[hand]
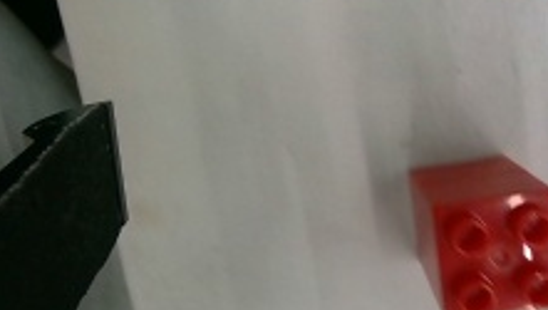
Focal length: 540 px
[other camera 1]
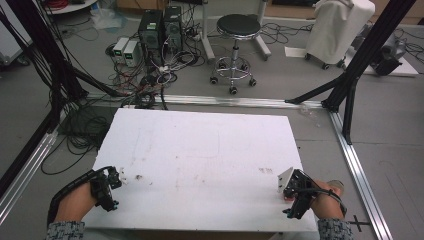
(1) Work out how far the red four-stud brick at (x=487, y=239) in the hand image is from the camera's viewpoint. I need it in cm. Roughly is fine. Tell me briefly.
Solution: 13 centimetres from the camera.
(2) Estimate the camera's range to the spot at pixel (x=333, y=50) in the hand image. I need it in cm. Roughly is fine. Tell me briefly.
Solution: It's about 16 centimetres away.
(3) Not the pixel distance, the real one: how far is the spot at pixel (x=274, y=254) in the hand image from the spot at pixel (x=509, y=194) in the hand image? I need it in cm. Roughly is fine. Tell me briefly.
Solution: Straight line: 8 centimetres.
